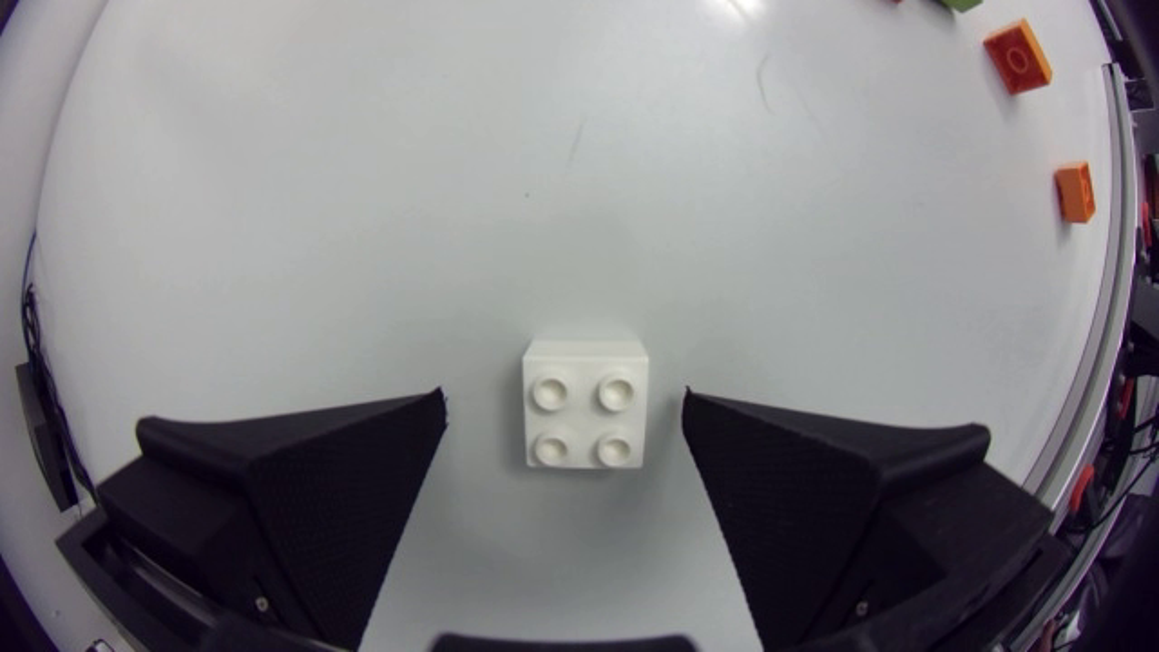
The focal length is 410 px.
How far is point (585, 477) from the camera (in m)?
0.124
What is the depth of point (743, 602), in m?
0.129
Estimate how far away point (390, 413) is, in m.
0.083
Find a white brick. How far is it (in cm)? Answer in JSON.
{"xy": [584, 402], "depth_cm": 10.2}
